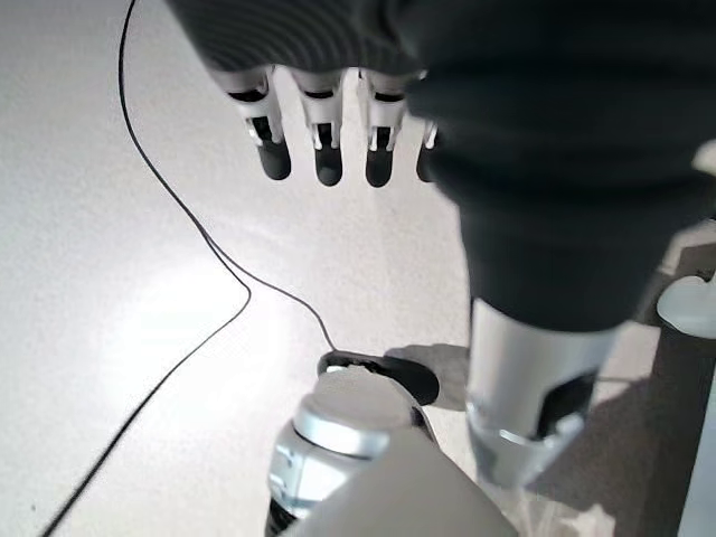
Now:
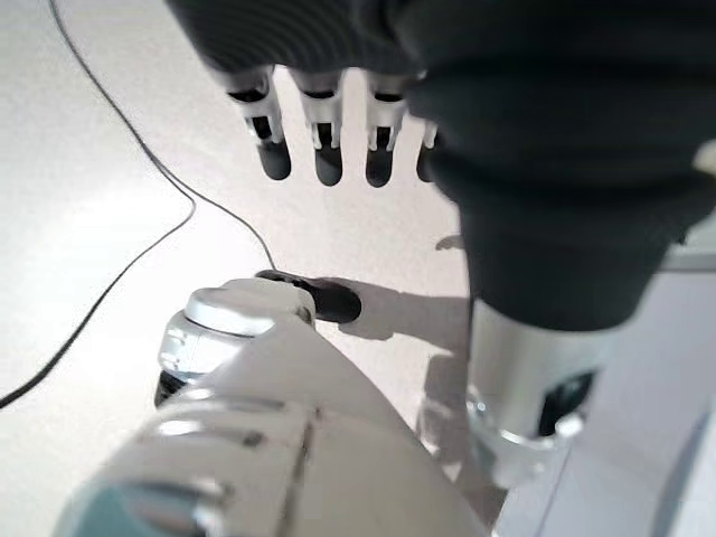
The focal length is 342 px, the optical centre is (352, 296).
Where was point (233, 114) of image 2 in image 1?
[289, 201]
